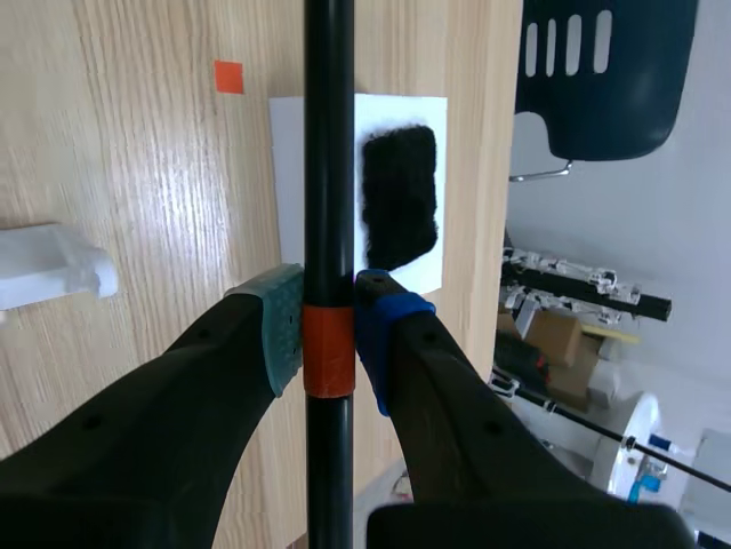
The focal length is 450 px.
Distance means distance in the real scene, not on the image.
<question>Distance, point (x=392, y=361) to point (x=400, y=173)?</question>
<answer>~226 mm</answer>
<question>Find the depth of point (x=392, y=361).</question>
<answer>I'd estimate 99 mm.</answer>
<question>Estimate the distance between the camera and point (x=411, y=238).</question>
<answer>It's 326 mm away.</answer>
